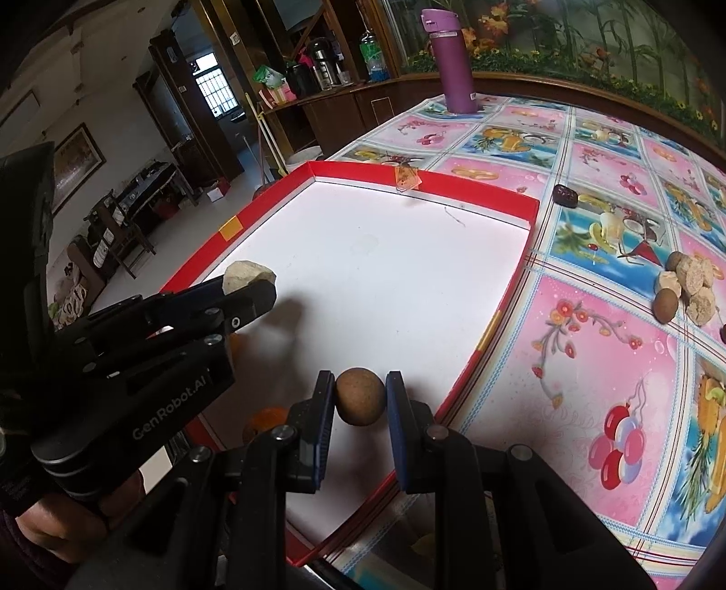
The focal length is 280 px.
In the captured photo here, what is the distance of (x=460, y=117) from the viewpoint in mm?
389

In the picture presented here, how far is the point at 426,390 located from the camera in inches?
5.38

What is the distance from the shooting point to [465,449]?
0.069 metres

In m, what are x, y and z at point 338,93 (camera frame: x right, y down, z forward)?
(-0.114, -1.125, 1.160)

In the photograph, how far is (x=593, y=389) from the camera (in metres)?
0.106

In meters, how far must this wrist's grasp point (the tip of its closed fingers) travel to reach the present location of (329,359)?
0.039

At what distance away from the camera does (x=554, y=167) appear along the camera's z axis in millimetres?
231

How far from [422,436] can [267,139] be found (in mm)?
2221

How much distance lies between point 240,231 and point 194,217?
3.130 m

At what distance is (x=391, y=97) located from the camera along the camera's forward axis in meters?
1.145

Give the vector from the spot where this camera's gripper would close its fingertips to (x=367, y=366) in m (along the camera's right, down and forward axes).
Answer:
(0.003, -0.004, 0.025)

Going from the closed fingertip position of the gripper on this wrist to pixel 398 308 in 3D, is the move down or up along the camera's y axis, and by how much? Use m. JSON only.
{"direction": "up", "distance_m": 0.035}

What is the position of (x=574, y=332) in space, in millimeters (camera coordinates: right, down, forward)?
(127, 15, 129)

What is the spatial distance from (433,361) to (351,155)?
12.55 inches

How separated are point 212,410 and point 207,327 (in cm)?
9.3

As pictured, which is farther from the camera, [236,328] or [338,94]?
[338,94]

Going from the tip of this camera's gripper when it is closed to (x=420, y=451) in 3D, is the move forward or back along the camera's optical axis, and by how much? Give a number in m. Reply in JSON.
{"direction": "back", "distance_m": 0.056}

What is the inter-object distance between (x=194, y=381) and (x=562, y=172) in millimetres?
358

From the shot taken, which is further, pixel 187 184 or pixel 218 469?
pixel 187 184

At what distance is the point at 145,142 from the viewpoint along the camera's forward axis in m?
2.855

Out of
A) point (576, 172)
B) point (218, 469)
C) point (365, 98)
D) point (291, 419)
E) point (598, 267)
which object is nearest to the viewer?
point (218, 469)

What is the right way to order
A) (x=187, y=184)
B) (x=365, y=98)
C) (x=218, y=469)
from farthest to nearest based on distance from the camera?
1. (x=187, y=184)
2. (x=365, y=98)
3. (x=218, y=469)

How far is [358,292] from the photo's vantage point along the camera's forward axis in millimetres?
190

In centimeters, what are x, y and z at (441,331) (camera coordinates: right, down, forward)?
(4.7, 1.4, 15.5)

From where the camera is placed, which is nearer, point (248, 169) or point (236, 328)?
point (236, 328)

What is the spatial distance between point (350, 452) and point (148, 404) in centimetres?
9.7

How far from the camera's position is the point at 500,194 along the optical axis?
184mm
